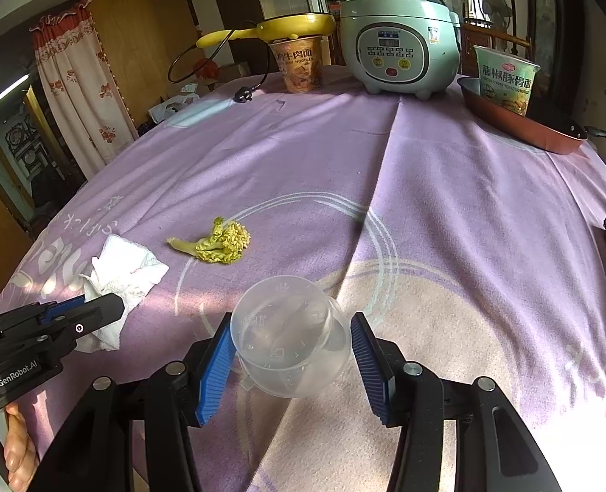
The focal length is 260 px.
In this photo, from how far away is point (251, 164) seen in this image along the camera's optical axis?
271 mm

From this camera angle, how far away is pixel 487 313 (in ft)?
0.400

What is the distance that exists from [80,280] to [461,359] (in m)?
0.329

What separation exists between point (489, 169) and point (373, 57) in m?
0.249

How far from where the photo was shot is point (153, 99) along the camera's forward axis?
1580 millimetres

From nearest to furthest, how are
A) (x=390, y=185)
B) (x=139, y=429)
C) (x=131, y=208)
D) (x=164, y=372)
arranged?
(x=164, y=372)
(x=139, y=429)
(x=390, y=185)
(x=131, y=208)

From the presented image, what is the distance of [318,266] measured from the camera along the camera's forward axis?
167 mm

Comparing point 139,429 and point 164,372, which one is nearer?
point 164,372

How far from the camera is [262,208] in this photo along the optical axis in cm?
21.7

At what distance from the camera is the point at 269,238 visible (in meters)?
0.192

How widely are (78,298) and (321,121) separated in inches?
13.24

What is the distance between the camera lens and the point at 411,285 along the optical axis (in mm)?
146

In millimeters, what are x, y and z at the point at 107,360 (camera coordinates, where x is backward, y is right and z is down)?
(-137, -142, 82)

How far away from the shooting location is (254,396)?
0.384 feet

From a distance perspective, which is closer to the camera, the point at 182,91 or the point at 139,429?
the point at 139,429

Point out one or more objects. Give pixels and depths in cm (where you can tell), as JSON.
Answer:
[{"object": "yellowed leafy vegetable scrap", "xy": [216, 246], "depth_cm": 18.4}, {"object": "clear plastic cup", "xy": [290, 342]}]

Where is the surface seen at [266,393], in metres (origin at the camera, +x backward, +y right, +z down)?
(-0.117, -0.018, 0.075)

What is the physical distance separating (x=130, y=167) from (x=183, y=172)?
0.529 ft
